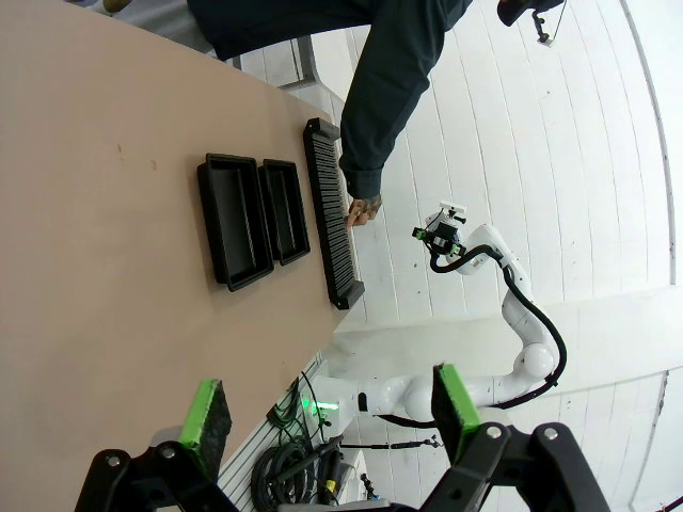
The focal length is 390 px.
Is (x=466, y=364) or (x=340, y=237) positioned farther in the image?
(x=466, y=364)

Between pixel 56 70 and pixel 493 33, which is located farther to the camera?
pixel 493 33

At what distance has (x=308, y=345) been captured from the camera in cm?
79.9

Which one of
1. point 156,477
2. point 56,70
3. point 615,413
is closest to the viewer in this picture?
point 156,477

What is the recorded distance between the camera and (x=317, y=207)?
925mm

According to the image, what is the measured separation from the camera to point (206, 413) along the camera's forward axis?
0.109 metres

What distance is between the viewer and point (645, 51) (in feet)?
4.873

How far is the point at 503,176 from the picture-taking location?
6.270ft

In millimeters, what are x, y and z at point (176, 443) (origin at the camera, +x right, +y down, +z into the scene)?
(-46, 51, 93)

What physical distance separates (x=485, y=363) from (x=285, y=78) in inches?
80.21

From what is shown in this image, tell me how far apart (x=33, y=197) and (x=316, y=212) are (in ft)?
2.308

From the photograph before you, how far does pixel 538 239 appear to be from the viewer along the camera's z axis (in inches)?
75.28

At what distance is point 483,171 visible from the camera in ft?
6.345

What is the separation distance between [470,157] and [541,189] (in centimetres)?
43.0

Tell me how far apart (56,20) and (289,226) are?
567 mm

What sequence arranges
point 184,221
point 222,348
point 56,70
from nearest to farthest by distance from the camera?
1. point 56,70
2. point 184,221
3. point 222,348

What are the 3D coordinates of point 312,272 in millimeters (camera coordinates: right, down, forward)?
(-66, 25, 869)

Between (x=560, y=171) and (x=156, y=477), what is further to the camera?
(x=560, y=171)

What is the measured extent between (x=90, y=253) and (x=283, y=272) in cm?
43.2

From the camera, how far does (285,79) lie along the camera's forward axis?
2162 mm

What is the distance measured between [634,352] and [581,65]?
5.433 ft

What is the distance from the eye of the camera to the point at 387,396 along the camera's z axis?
104.8 cm

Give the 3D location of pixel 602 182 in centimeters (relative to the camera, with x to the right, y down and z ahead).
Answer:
(143.5, -43.2, 176.0)
